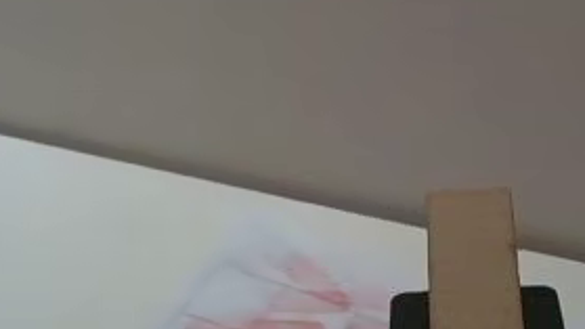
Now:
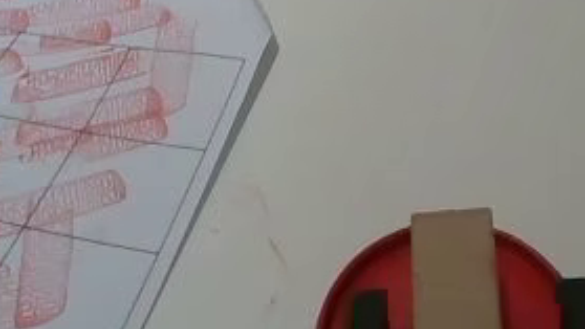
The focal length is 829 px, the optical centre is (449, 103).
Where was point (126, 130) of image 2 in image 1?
out of view
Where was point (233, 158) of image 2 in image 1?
out of view
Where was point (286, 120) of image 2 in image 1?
out of view
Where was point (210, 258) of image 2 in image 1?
out of view
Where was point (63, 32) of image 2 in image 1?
out of view
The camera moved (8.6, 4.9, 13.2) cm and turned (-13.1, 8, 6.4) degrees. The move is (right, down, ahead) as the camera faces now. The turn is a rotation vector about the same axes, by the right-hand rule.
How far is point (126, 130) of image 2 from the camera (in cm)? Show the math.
Match in image 1: out of view, so can't triangulate
Depth by eye ≈ 24.6 cm
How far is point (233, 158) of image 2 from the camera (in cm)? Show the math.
Match in image 1: out of view, so can't triangulate
Depth by eye ≈ 24.3 cm
